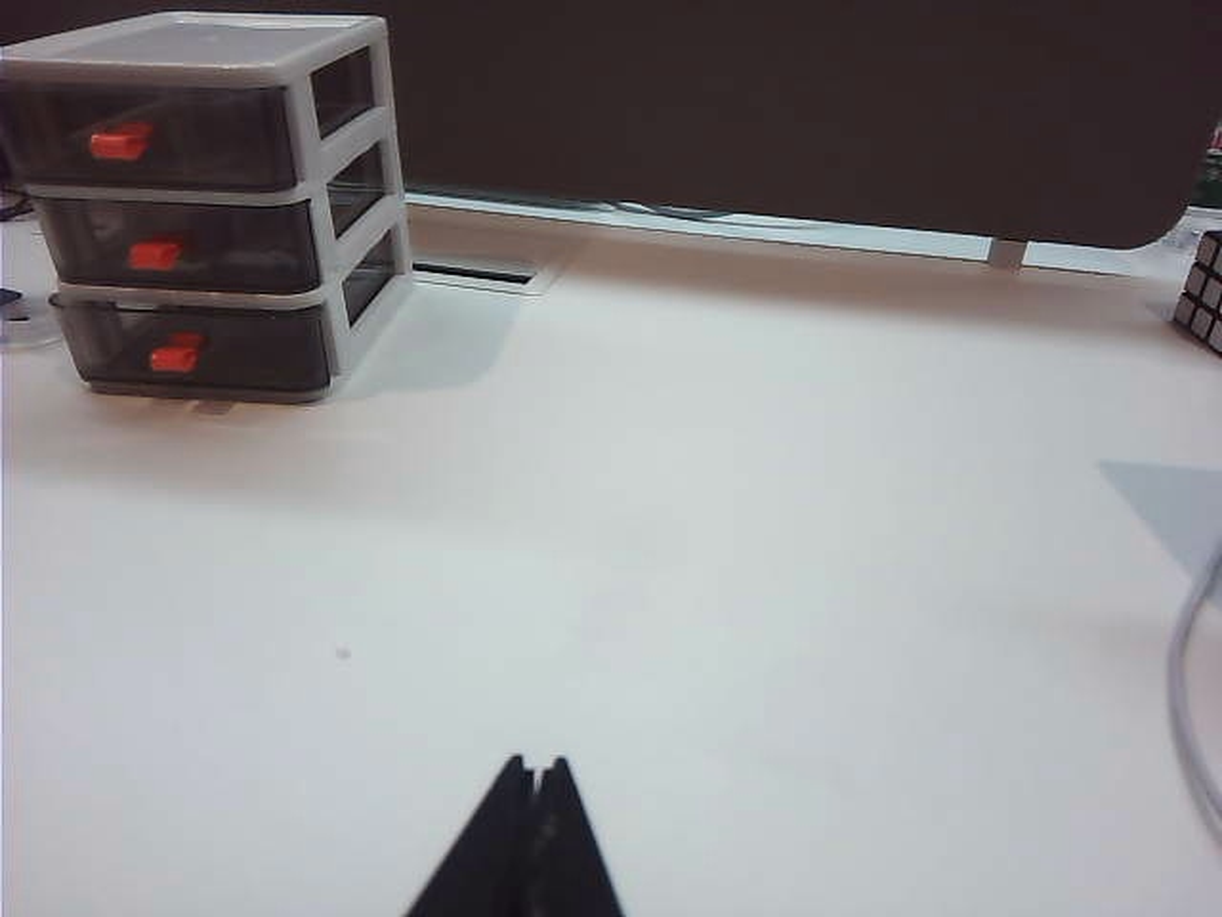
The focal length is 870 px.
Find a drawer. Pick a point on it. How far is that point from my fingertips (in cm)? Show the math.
Where the fingertips would meet: at (540, 794), depth ~ 9.6 cm
Drawer: at (107, 243), depth ~ 40.8 cm
Forward = object depth - fingertip depth = 40.8 - 9.6 = 31.2 cm
Right of the fingertips ~ -23.1 cm
Down from the fingertips ~ -13.6 cm
Distance = sqrt(forward**2 + right**2 + down**2) = sqrt(31.2**2 + (-23.1)**2 + (-13.6)**2) = 41.1 cm
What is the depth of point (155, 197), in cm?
38.8
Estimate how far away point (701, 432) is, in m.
0.432
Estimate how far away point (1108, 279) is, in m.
0.630
